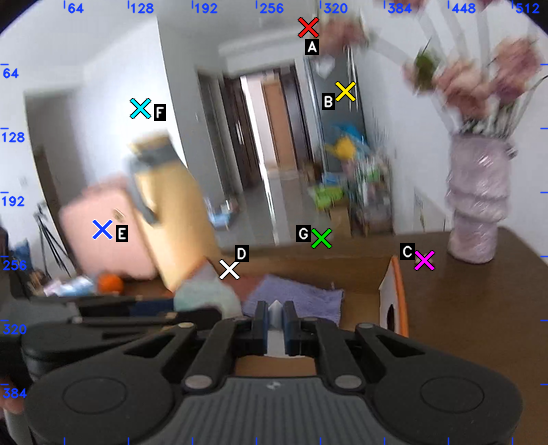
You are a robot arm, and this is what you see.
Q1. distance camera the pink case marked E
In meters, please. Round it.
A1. Approximately 0.5 m.

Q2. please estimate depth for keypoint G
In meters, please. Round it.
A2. Looks like 2.3 m.

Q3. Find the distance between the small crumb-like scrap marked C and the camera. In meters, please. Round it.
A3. I'd say 0.4 m.

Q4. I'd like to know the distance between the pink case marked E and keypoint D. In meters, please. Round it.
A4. 0.3 m

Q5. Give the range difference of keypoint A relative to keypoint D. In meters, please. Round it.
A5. Close to 2.6 m.

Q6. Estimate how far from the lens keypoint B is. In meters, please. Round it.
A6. Depth: 2.4 m.

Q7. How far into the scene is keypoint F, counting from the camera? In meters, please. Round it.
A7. Its depth is about 2.3 m.

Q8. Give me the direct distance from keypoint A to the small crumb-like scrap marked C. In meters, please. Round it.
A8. roughly 4.5 m

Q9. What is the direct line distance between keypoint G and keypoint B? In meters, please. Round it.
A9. approx 1.7 m

